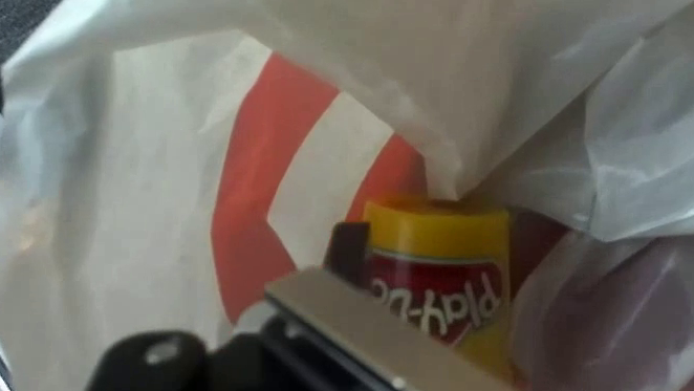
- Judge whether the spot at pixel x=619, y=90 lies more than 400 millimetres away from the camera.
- no
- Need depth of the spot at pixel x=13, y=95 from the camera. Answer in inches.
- approx. 5.9 inches
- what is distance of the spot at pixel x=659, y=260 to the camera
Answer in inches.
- approx. 7.8 inches
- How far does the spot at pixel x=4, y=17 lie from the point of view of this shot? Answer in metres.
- approx. 1.067 metres
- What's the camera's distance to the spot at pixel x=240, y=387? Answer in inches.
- approx. 4.4 inches
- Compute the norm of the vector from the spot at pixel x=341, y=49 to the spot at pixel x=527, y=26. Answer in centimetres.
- approx. 4.5 centimetres
